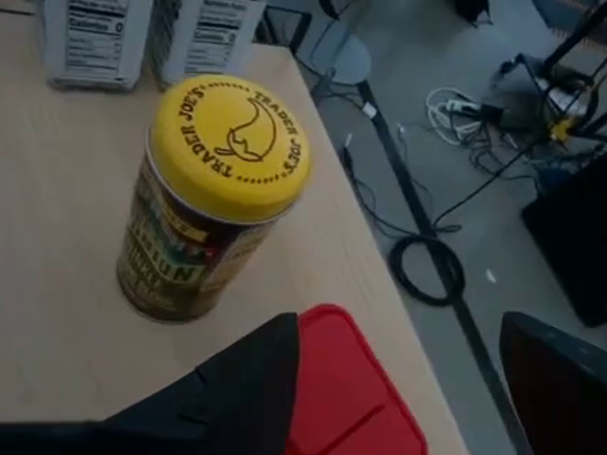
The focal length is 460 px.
In tool terms, how much left/right and up/down until the tool tip points at the dark label at 176,244?
70 mm to the left and 6 mm up
In tool terms, how much left/right and up/down until the tool tip points at the flat red tin at 352,420?
12 mm to the left and 45 mm down
